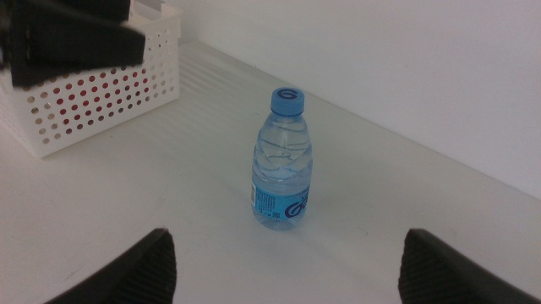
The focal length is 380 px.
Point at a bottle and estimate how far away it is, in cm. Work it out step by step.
Location: (282, 150)
Edge pixels: (254, 156), (312, 161)
Size in pixels = sqrt((312 - 254)^2 + (161 - 156)^2) = 58 px
Physical size: about 6.0 cm
Distance from the camera = focal length * physical size / size in pixels = 380 * 6.0 / 58 = 39.3 cm
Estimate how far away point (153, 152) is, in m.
0.532
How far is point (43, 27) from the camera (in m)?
0.197
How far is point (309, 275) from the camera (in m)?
0.389
